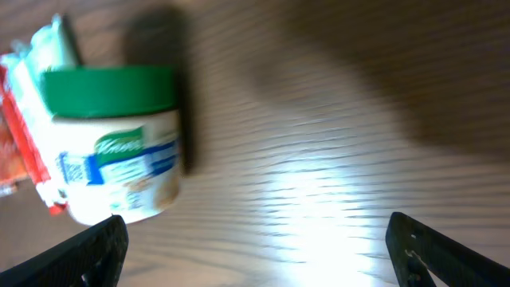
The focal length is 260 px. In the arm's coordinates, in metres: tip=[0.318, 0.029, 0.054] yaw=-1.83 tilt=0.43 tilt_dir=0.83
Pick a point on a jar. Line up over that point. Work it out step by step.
Jar: at (112, 104)
Going straight down, the gripper lands at: (295, 176)
Offset right in the picture ≈ -0.078 m
Offset up in the picture ≈ 0.044 m
Picture right, in the arm's axes = (cos(yaw), sin(yaw)) = (cos(-1.83), sin(-1.83)) = (-0.256, -0.967)
Picture up, in the arm's axes = (-sin(yaw), cos(yaw)) = (0.967, -0.256)
Move = offset right × picture right + offset up × picture up = -0.078 × (-0.256, -0.967) + 0.044 × (0.967, -0.256) = (0.063, 0.064) m
New position = tip + move = (0.318, 0.029) + (0.063, 0.064) = (0.381, 0.093) m
Distance to move = √(0.063² + 0.064²) = 0.090 m
Lined up before the move (within 0.02 m)? 0.090 ≥ 0.02, so no
